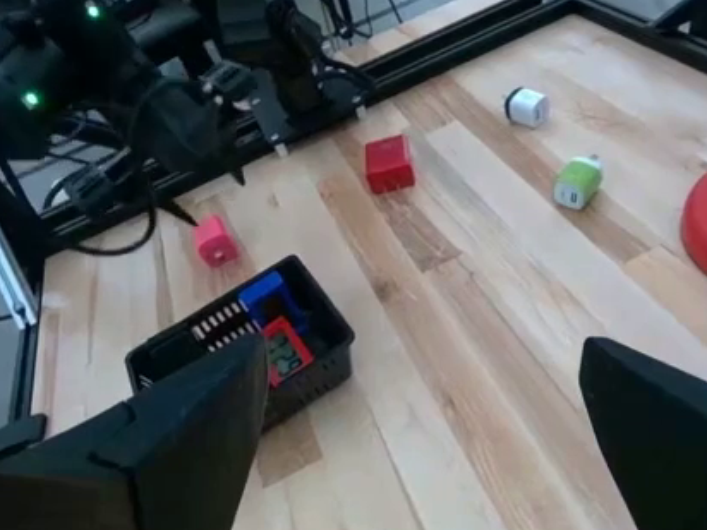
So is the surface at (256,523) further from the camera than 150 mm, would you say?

Yep.

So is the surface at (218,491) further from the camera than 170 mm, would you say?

Nope.

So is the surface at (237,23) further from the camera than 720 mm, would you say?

Nope.

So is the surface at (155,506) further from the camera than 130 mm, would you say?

Nope.

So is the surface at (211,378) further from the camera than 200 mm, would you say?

Nope.

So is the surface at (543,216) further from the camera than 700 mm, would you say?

Nope.

